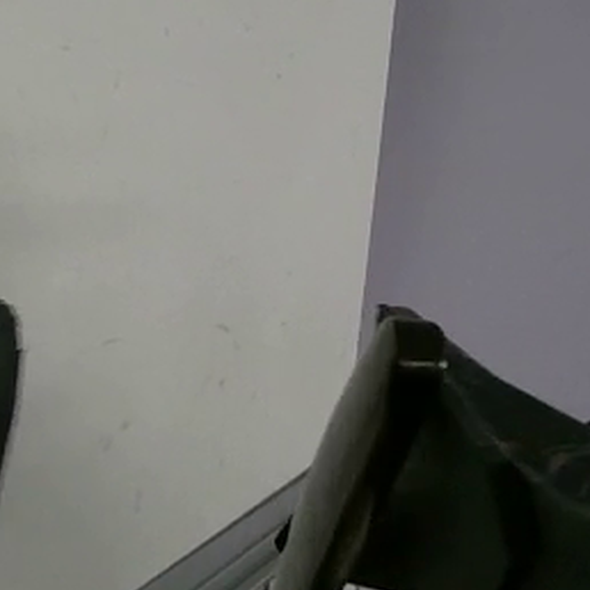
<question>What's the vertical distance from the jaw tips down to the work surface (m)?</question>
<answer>0.189m</answer>
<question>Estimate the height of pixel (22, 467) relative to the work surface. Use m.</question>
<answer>0.000m</answer>
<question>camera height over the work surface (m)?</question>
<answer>0.265m</answer>
